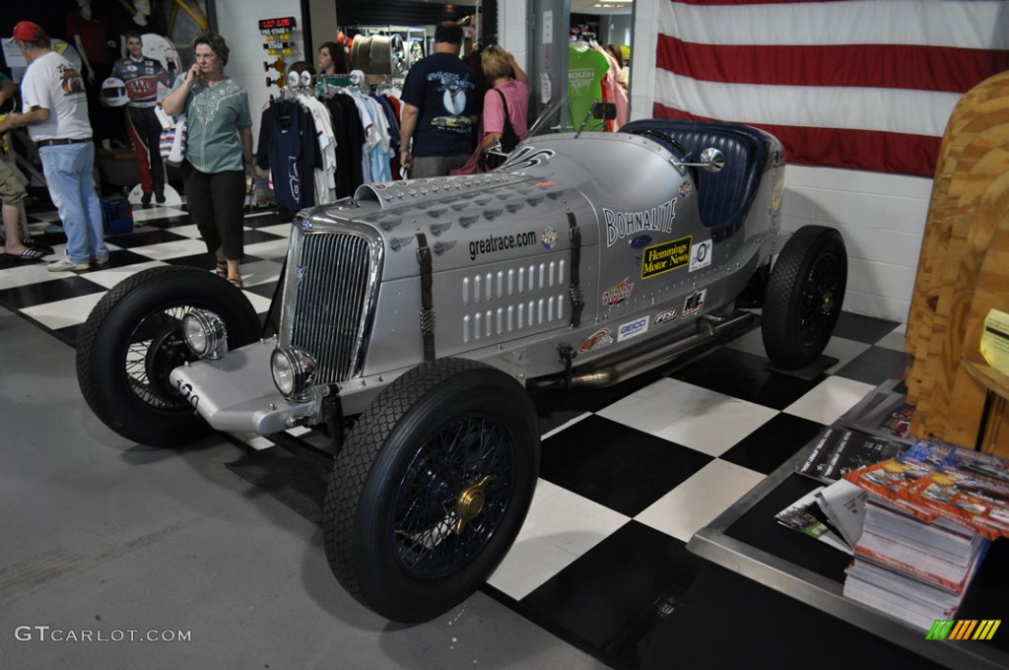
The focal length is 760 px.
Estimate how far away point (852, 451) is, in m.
1.591
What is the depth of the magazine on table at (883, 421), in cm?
173.7
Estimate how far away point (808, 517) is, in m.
1.409
